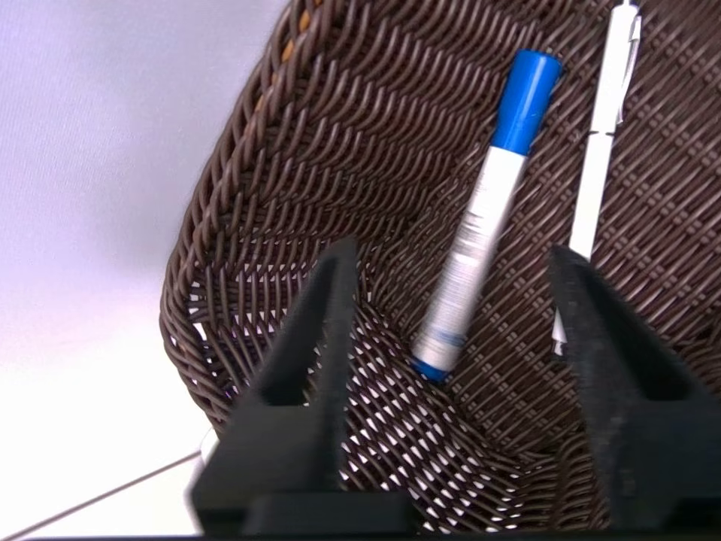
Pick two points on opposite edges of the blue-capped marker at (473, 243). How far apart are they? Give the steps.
Actual size ≈ 15.0 cm
Opposite edges: (426, 376), (541, 53)
Size in pixels = √((541 - 426)² + (376 - 53)²) = 343 px
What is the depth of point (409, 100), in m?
0.188
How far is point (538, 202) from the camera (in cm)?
21.1
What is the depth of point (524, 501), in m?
0.201
